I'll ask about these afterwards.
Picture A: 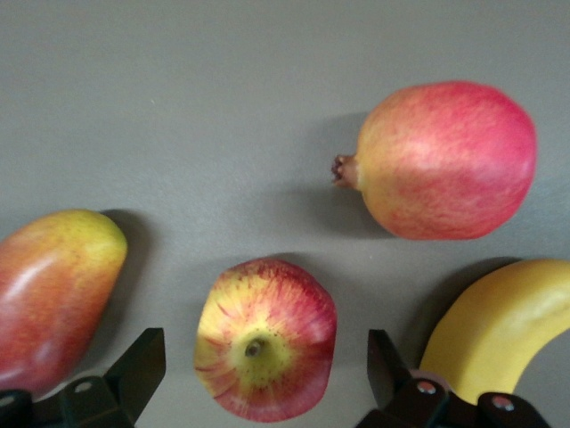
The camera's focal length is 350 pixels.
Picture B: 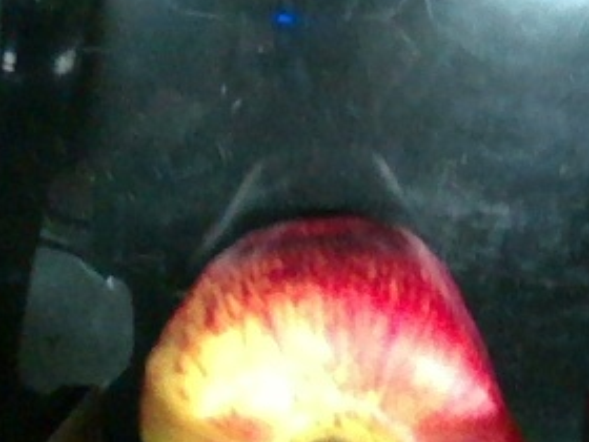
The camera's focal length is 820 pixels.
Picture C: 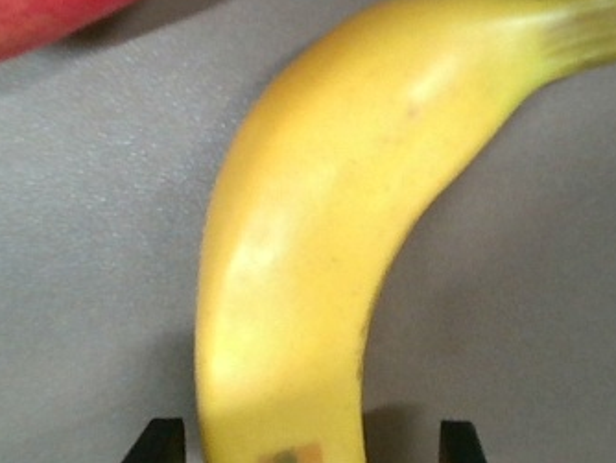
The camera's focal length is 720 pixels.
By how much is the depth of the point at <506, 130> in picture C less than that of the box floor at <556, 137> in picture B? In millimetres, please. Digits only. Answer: 34
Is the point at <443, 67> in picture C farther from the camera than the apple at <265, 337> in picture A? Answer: no
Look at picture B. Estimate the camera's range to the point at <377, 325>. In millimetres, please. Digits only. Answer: 139
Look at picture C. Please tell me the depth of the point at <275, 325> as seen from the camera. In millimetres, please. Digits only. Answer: 130
